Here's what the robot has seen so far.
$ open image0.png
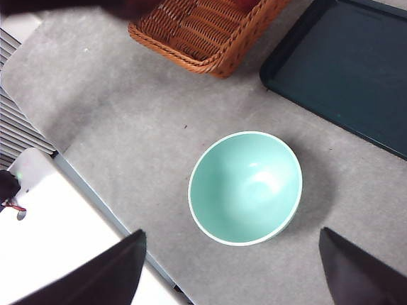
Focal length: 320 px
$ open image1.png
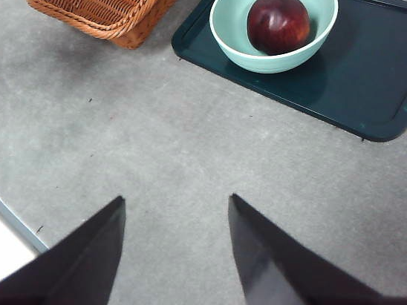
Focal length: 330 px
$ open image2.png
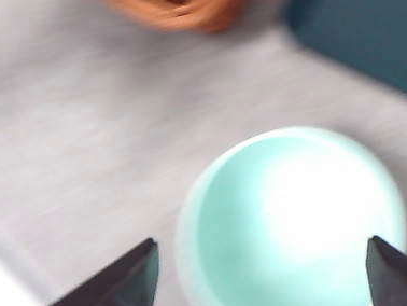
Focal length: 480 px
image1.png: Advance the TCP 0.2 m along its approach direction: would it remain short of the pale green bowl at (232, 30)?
yes
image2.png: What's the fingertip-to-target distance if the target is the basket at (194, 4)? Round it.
about 0.24 m
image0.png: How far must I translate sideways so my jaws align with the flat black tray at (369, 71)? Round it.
right by 0.16 m
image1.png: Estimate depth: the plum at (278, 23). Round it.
about 0.32 m
